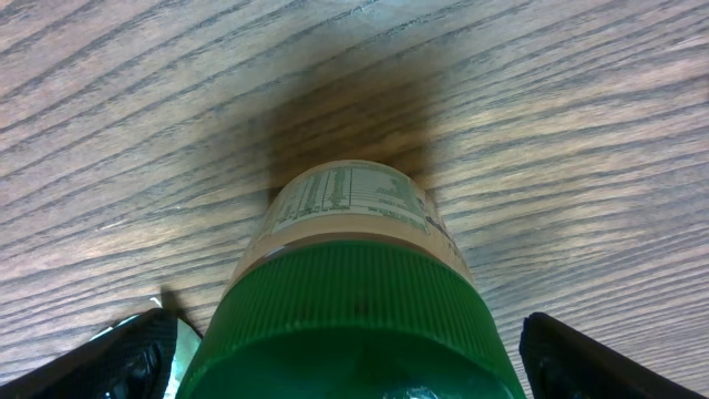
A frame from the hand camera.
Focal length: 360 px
(1) How far is the dark green ribbed cap from my fingertips? (Unit: cm)
Solution: 3.5
